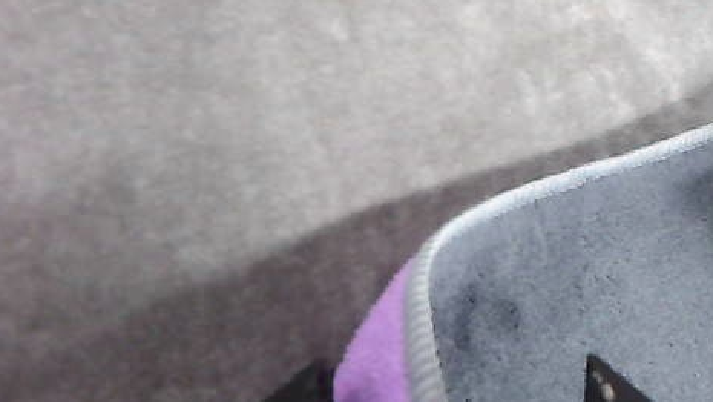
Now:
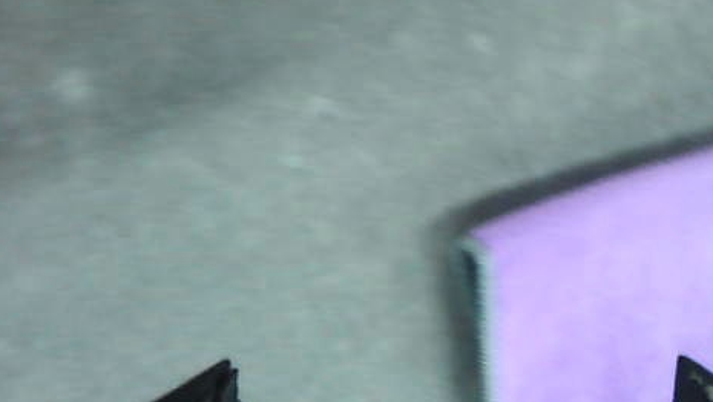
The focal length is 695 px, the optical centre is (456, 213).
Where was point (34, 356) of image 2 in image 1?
out of view
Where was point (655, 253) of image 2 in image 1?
out of view
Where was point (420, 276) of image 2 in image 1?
out of view
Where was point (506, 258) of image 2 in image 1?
out of view
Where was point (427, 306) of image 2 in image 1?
out of view
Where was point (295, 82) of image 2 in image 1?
out of view
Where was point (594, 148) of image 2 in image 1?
out of view
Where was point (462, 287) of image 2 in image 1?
out of view
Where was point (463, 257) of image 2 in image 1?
out of view
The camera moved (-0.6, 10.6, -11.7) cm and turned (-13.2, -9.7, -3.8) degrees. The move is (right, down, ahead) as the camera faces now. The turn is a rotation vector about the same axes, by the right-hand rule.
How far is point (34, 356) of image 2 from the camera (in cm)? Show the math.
Same point in image 1: out of view, so can't triangulate
Depth ≈ 21.9 cm
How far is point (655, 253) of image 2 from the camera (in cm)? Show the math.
Same point in image 1: out of view, so can't triangulate
Depth ≈ 32.2 cm
